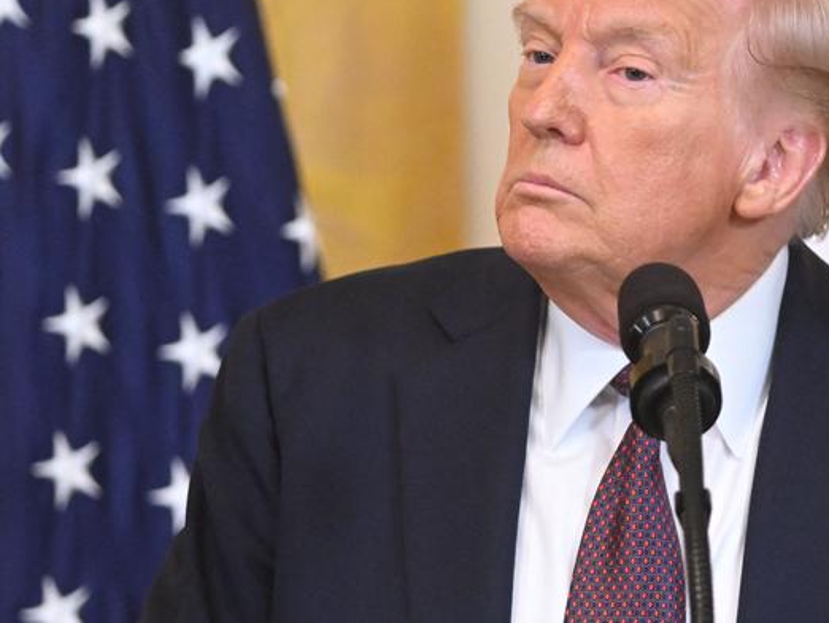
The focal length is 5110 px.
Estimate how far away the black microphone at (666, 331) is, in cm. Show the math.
Edge pixels: (638, 267), (664, 440)
Physical span across the line of sight: about 9.9 cm
Apparent span = sqrt((664 - 638)^2 + (440 - 267)^2) = 175 px
Depth = focal length * physical span / apparent span = 5110 * 9.9 / 175 = 289.1 cm
